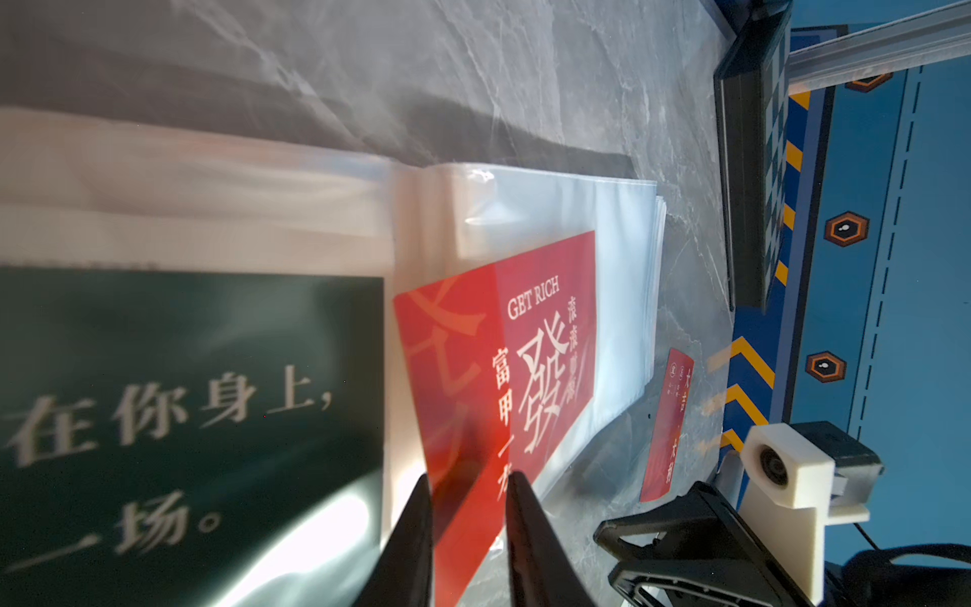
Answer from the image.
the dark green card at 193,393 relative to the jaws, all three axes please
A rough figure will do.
left 2 inches, then up 2 inches, then back 0 inches
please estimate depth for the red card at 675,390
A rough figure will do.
14 inches
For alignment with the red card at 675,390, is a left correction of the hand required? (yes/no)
no
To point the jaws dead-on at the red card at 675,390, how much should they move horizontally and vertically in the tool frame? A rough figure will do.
right 8 inches, then down 6 inches
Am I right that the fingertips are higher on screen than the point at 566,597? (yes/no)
yes
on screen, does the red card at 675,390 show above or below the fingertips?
above
